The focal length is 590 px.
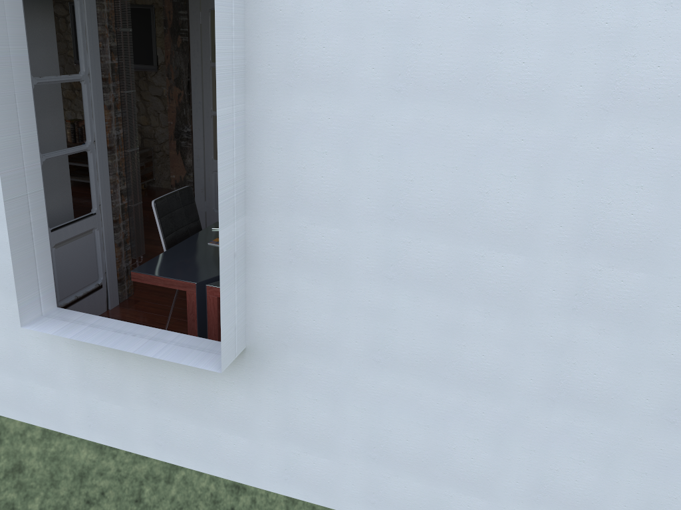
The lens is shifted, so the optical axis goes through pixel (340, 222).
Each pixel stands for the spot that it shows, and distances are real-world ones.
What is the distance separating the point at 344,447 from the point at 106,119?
2638mm

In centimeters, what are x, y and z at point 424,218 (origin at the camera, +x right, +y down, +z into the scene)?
(29, -1, 204)

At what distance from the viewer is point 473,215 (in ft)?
6.51

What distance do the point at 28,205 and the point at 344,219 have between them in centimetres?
135

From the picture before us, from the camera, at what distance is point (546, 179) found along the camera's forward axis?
188 centimetres

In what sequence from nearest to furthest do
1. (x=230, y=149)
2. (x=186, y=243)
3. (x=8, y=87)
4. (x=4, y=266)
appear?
1. (x=230, y=149)
2. (x=8, y=87)
3. (x=4, y=266)
4. (x=186, y=243)

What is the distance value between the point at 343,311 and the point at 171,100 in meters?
3.90

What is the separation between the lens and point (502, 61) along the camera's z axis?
1817 millimetres

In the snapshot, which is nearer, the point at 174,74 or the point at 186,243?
the point at 186,243

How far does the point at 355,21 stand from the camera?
6.29 ft

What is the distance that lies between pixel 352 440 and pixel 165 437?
915 mm

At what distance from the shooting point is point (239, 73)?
2.05m

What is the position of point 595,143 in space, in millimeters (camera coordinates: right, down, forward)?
(781, -242, 1804)

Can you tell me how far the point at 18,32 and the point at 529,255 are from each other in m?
2.08

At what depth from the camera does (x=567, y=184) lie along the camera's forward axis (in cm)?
186

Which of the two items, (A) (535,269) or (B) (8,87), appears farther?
(B) (8,87)

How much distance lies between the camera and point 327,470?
8.13 ft

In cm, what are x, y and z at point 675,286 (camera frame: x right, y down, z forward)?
(105, 20, 185)

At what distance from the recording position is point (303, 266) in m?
2.24

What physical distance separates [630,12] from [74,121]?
6.78 metres

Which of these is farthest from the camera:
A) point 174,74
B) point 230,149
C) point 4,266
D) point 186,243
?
point 174,74

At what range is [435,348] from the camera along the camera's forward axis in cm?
217

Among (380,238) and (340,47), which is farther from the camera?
(380,238)
